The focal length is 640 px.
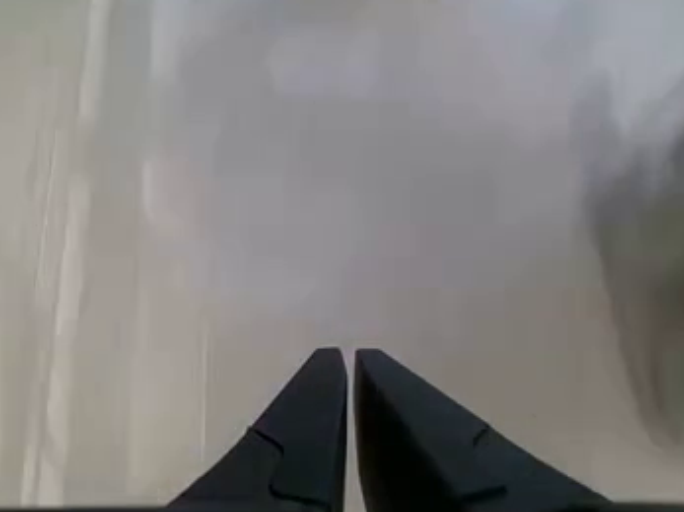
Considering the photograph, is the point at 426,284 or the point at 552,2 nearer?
the point at 426,284

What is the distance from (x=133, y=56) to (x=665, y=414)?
27.3cm

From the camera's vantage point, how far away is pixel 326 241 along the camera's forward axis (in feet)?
0.865

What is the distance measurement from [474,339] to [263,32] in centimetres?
17.0

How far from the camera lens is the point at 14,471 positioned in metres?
0.198

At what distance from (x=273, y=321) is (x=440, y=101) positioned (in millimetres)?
142

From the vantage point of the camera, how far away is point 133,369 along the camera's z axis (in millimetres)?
222

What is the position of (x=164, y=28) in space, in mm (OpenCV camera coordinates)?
(-81, -103, 285)

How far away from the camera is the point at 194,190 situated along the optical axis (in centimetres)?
25.7

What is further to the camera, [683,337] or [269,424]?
[683,337]

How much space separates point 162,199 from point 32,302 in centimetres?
6.3

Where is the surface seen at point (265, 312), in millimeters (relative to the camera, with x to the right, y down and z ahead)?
(-30, 22, 244)

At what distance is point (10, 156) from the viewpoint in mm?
241

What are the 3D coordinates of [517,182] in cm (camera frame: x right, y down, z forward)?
(8.1, -3.4, 30.4)

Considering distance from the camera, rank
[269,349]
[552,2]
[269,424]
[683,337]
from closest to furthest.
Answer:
1. [269,424]
2. [269,349]
3. [683,337]
4. [552,2]

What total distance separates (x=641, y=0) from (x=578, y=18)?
0.171ft

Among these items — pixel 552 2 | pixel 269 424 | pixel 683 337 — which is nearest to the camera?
pixel 269 424

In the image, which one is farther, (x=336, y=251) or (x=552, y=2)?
(x=552, y=2)

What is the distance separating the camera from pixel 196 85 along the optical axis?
27.8cm

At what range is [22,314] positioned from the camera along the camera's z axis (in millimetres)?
218

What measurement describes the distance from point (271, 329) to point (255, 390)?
2.4cm

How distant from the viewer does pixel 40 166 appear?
24.2 cm

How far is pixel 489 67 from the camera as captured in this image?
0.331 meters
